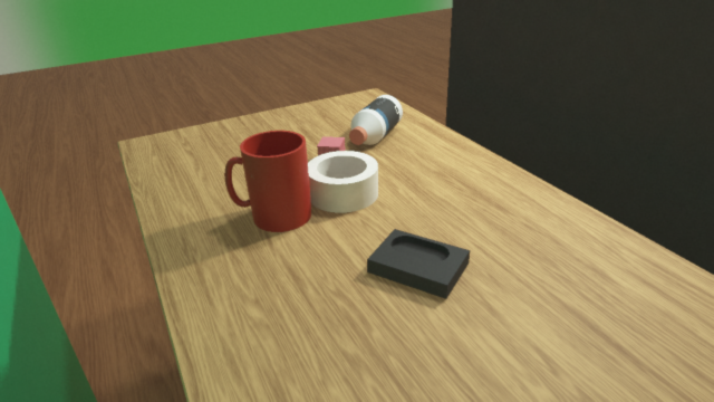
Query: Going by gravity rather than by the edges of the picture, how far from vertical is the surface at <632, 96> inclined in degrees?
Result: Approximately 0 deg
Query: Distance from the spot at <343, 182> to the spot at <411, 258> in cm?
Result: Approximately 17.0 cm
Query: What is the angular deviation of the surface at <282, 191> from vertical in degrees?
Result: Approximately 1 deg
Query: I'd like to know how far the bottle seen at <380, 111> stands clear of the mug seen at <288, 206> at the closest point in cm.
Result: Approximately 18.5 cm
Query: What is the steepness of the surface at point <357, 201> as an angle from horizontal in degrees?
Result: Approximately 90 deg
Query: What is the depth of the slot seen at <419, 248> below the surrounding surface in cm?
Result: Approximately 1.0 cm
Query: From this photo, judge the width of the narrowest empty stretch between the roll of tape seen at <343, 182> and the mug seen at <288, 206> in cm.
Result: Approximately 0.8 cm
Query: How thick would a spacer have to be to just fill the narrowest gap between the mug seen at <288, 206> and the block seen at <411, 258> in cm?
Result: Approximately 13.0 cm
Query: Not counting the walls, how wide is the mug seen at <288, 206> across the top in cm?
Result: Approximately 8.0 cm
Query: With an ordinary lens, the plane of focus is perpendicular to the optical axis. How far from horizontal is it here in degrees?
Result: Approximately 59 deg
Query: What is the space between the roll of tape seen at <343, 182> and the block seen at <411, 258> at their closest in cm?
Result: Approximately 9.4 cm
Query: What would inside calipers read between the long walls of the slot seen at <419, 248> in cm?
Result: Approximately 3.7 cm
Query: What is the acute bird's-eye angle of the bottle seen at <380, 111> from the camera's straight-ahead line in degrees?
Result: Approximately 28 deg
